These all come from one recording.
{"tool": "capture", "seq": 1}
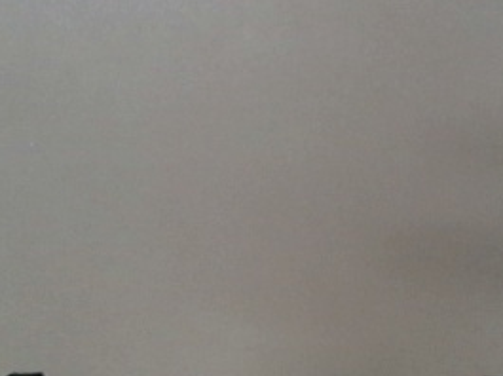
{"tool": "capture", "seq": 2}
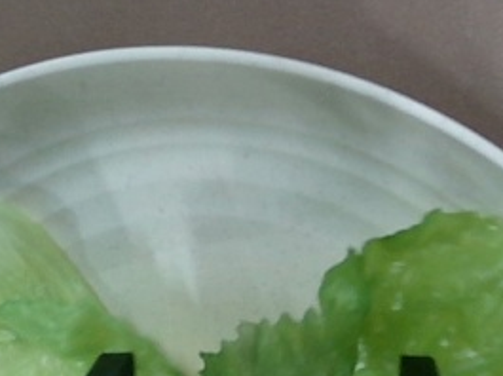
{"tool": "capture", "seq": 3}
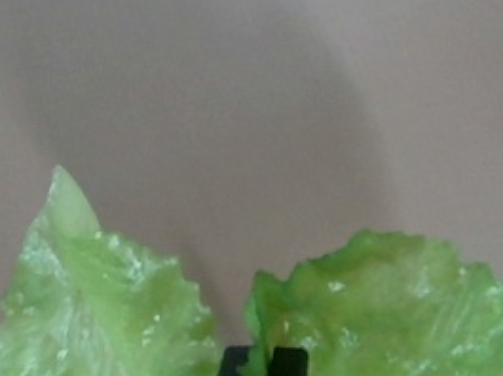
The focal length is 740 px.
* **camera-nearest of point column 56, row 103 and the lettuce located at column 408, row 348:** The lettuce located at column 408, row 348.
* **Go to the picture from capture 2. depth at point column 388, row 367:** 15.7 centimeters.
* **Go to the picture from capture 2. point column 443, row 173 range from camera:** 14.4 centimeters.
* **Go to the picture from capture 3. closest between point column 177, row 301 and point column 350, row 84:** Point column 177, row 301.
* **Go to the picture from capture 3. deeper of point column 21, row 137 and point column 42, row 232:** Point column 21, row 137.
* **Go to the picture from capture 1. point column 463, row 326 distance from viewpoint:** 62.7 centimeters.
